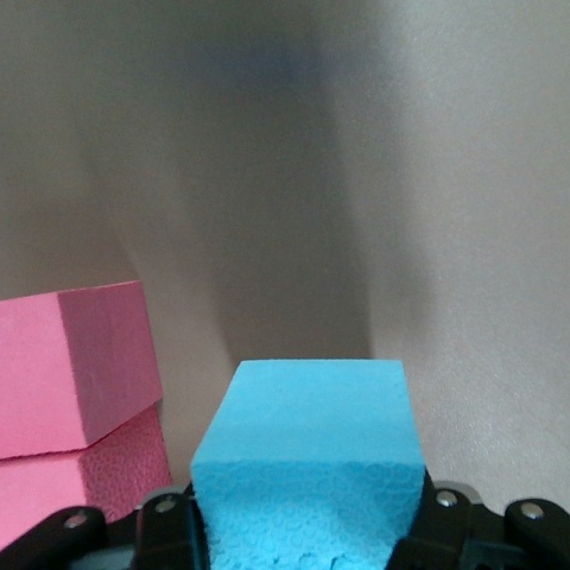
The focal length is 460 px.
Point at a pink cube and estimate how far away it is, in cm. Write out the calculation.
Pixel: (62, 368)
Endpoints: (45, 293), (67, 450)
Span in the image = √((67 - 45)² + (450 - 293)²) = 159 px
Actual span ≈ 5.9 cm
Depth = focal length × actual span / span in the image = 460 × 5.9 / 159 = 17.1 cm
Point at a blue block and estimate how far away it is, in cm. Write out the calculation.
Pixel: (310, 463)
Endpoints: (191, 464), (424, 464)
Span in the image = 424 - 191 = 233 px
Actual span ≈ 5.7 cm
Depth = focal length × actual span / span in the image = 460 × 5.7 / 233 = 11.3 cm
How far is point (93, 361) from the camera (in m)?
0.179
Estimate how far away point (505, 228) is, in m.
0.208
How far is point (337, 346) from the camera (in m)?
0.219
